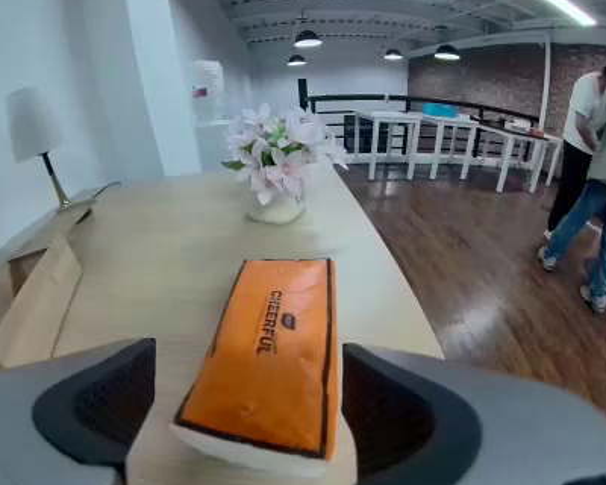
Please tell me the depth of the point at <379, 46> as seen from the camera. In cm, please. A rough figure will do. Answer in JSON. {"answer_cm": 414}
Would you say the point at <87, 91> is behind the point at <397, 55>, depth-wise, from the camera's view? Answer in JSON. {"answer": false}
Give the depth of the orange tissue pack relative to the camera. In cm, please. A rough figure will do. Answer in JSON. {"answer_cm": 13}
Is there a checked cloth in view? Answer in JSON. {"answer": false}
